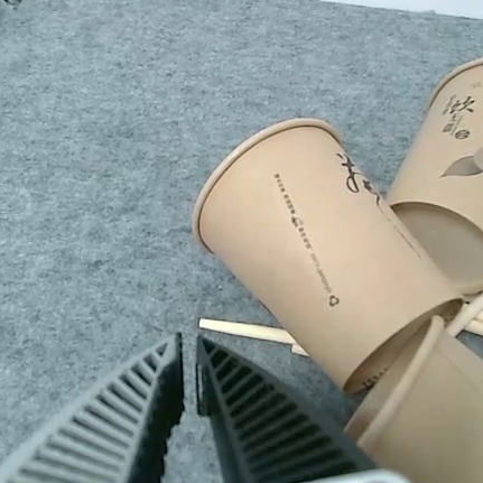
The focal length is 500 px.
<question>Could you estimate how far the outer cup @ (290,214) is from the camera?
A. 8 cm
B. 5 cm
C. 12 cm
D. 17 cm</question>
<answer>D.</answer>
<question>Estimate the actual length of the outer cup @ (290,214).
A. 15 cm
B. 9 cm</question>
<answer>B.</answer>
<question>How wide must the gripper open to fit around the outer cup @ (290,214)?
A. 11 cm
B. 6 cm</question>
<answer>B.</answer>
